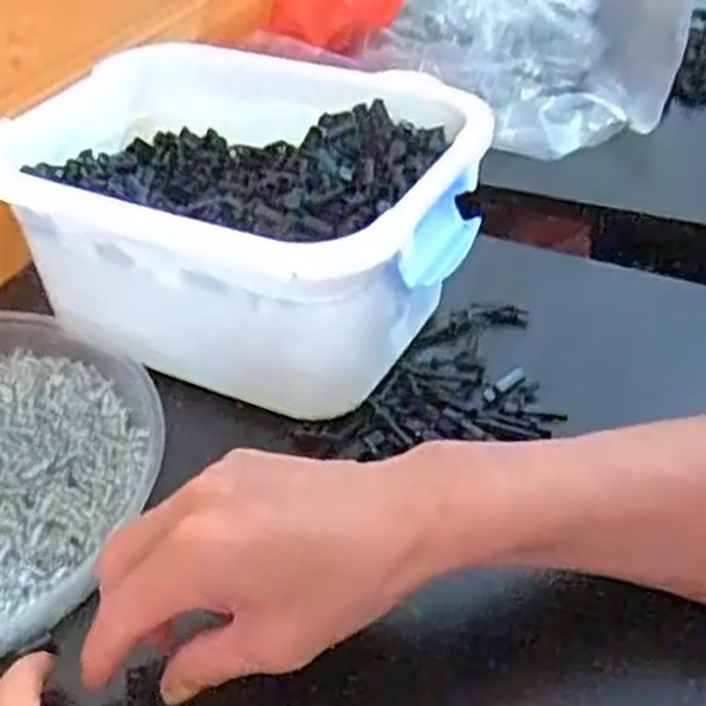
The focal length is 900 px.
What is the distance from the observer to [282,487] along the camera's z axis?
0.336m

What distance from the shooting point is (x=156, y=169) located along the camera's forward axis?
1.876 ft

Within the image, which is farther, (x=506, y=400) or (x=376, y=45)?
(x=376, y=45)

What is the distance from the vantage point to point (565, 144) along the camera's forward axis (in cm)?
67.3

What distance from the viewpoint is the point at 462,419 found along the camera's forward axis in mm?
483

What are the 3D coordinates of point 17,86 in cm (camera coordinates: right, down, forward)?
(-21.0, -16.6, 56.4)

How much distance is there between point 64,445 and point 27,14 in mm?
285

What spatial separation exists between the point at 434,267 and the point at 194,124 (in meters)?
0.237

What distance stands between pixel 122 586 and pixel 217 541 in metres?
0.044

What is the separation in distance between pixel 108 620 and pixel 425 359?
0.837 feet

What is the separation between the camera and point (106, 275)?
48.1cm

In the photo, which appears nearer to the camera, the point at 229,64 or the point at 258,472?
the point at 258,472

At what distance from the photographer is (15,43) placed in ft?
1.852

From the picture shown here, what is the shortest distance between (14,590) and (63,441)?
9.4cm

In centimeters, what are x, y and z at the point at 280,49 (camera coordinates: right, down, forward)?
(-6.1, -25.2, 77.2)

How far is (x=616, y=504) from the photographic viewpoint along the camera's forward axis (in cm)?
34.3

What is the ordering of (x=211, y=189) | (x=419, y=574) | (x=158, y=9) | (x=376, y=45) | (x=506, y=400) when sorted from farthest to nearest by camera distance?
(x=376, y=45) → (x=158, y=9) → (x=211, y=189) → (x=506, y=400) → (x=419, y=574)

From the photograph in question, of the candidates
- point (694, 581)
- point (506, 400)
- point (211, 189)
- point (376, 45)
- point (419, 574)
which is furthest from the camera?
point (376, 45)

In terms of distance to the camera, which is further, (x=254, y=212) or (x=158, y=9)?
(x=158, y=9)

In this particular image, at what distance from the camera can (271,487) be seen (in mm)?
336

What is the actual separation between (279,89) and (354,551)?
1.121ft

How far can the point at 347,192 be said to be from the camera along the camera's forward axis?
0.496 meters

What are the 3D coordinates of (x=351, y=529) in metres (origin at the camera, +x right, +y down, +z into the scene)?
(-0.001, 0.063, 0.317)
